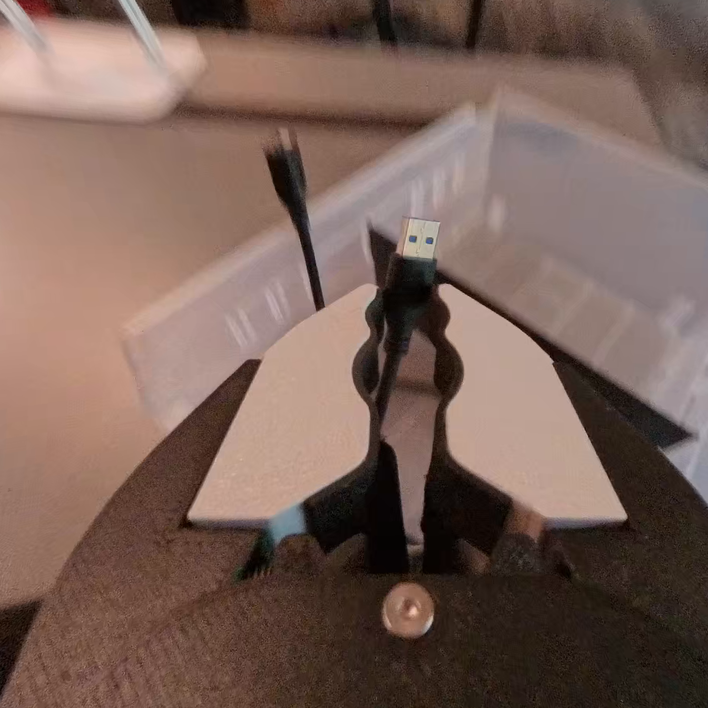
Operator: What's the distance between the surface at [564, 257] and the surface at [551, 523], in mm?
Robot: 307 millimeters
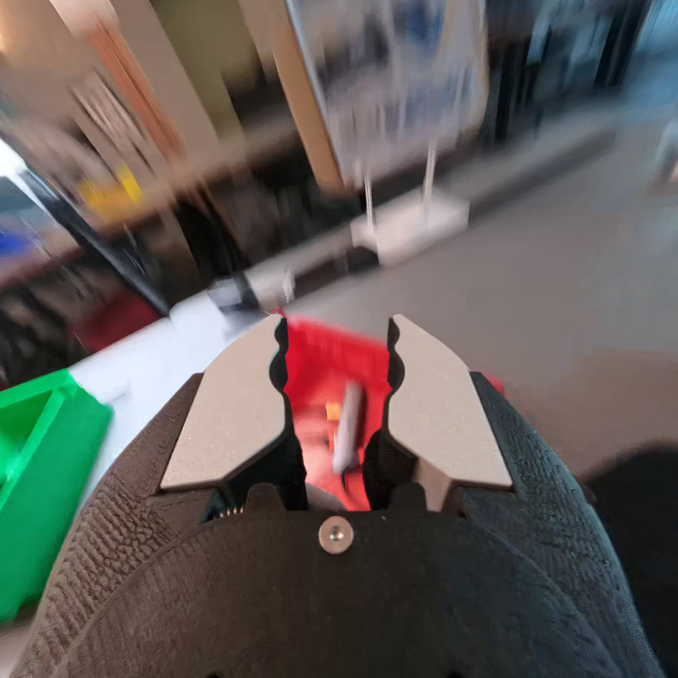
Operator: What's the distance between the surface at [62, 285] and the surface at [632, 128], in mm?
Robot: 2783 millimeters
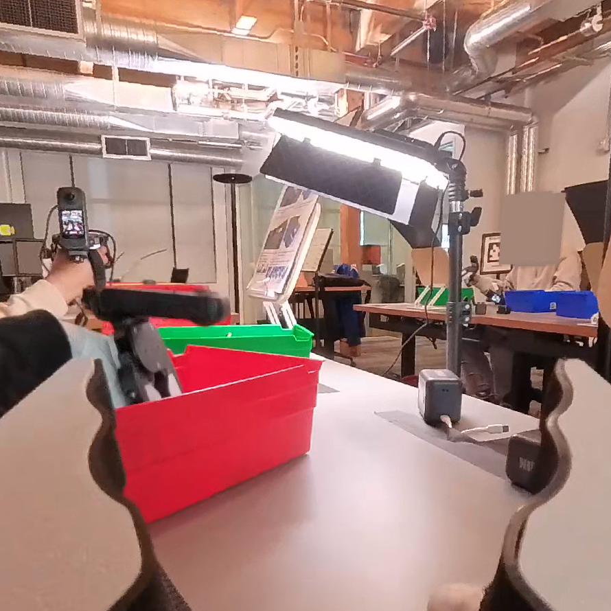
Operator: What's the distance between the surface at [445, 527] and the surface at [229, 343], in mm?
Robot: 569 millimeters
